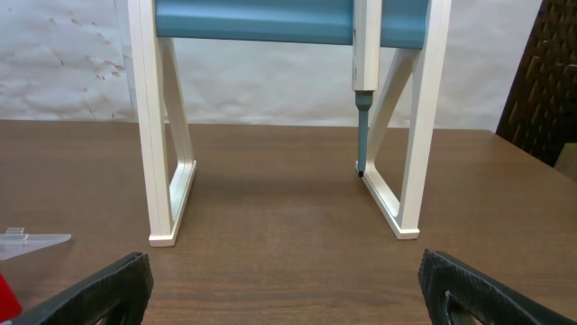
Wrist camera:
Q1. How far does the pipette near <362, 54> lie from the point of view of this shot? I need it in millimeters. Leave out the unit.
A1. 273

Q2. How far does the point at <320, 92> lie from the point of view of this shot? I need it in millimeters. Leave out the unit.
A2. 622

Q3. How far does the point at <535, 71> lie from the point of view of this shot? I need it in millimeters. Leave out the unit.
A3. 657

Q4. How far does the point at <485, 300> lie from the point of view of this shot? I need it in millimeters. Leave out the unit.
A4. 69

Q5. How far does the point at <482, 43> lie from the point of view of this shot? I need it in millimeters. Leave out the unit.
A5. 617

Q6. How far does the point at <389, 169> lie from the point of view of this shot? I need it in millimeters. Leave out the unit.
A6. 509

